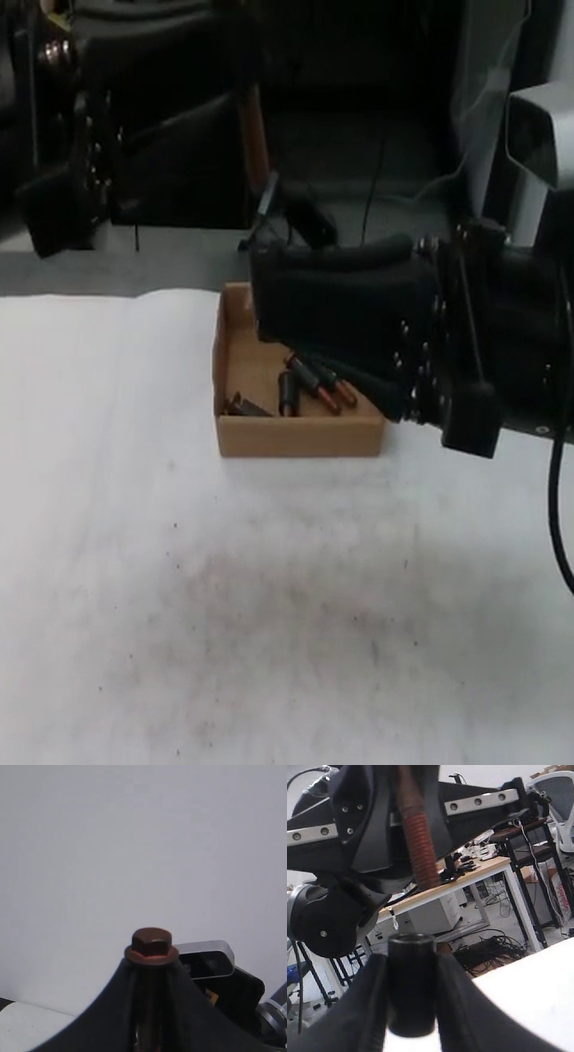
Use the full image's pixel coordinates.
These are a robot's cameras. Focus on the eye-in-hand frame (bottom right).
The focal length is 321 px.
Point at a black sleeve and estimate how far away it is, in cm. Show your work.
Pixel: (410, 991)
Edge pixels: (412, 933), (412, 1037)
Size in pixels = 1037 - 933 = 104 px
Actual size ≈ 3.4 cm
Depth = focal length * actual size / size in pixels = 321 * 3.4 / 104 = 10.5 cm
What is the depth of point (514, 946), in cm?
200.5
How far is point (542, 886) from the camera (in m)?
2.24
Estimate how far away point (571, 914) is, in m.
2.26
